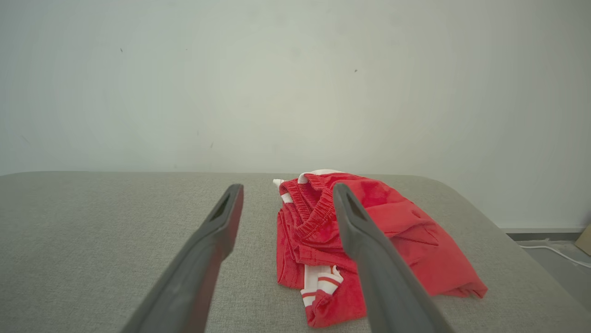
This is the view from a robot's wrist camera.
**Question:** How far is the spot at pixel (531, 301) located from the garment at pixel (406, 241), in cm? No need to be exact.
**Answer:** 15cm

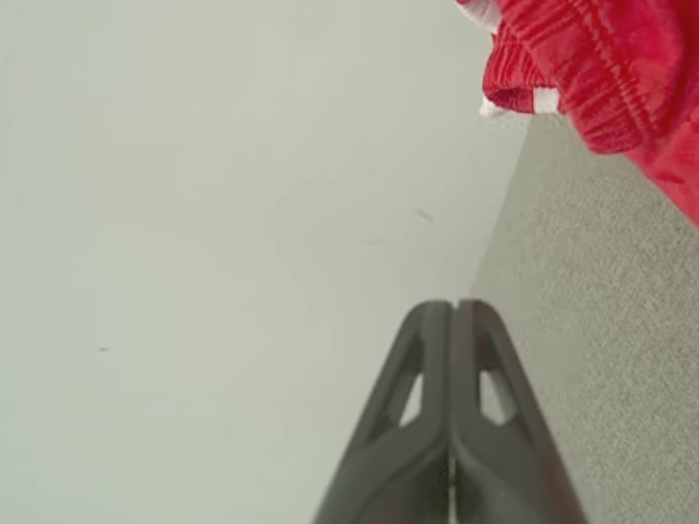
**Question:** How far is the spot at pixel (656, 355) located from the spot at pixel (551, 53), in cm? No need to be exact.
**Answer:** 10cm

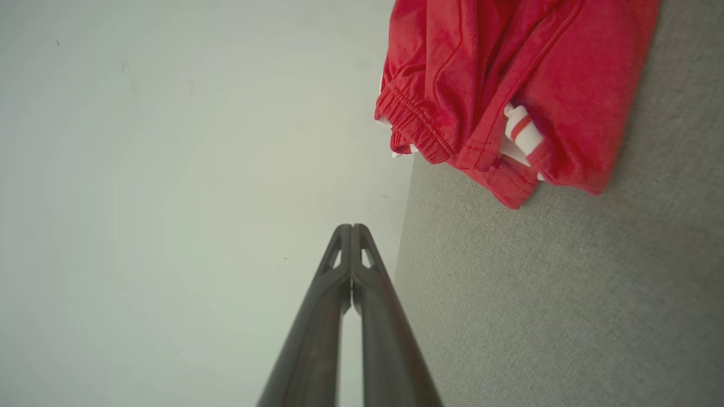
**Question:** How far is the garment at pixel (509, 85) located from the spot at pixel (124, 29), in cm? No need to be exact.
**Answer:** 62cm

